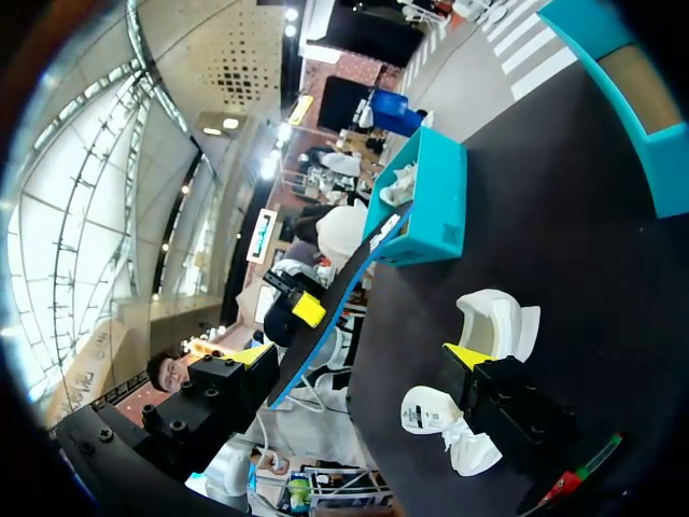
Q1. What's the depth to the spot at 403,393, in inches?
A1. 20.6 in

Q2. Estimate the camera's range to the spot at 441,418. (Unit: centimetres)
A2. 22.7 cm

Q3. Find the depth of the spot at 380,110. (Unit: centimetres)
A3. 244.7 cm

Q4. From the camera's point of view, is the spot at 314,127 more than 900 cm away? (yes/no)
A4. no

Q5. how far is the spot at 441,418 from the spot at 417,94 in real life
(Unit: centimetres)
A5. 466.2 cm

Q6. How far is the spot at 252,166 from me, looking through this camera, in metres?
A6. 6.027 m

